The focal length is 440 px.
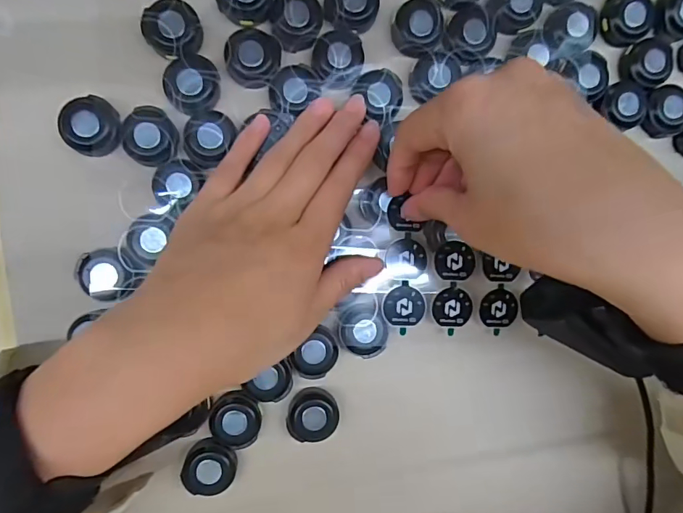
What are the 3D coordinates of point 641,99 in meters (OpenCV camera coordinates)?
(0.183, -0.096, 0.278)

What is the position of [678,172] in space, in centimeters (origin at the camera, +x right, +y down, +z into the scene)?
(22.4, -5.6, 30.2)

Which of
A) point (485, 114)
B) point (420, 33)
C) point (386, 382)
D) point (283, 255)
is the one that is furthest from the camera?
point (386, 382)

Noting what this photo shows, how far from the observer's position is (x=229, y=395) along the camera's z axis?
0.25m

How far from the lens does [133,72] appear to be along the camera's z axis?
0.24 meters

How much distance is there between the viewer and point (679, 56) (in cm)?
29.1

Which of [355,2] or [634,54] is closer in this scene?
[355,2]

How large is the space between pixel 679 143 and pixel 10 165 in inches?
15.84

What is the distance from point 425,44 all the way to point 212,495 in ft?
0.94

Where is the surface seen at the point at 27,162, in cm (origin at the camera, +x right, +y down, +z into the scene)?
(-18.0, -5.4, 24.9)

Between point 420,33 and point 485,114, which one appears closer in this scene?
point 485,114

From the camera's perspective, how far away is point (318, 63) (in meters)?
0.25

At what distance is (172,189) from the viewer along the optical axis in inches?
9.34

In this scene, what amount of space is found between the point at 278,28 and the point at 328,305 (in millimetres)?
155

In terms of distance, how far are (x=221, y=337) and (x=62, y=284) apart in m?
0.14

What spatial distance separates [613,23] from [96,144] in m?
0.31

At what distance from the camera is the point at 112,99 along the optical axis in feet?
0.79

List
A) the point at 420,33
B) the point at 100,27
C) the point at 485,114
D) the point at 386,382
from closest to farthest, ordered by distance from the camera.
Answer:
the point at 485,114 < the point at 100,27 < the point at 420,33 < the point at 386,382

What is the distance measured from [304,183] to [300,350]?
9.5 centimetres

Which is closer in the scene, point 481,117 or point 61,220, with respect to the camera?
point 481,117

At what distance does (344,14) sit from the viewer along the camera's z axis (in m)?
0.25

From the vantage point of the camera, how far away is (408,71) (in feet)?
0.87

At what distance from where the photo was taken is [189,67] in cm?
24.0
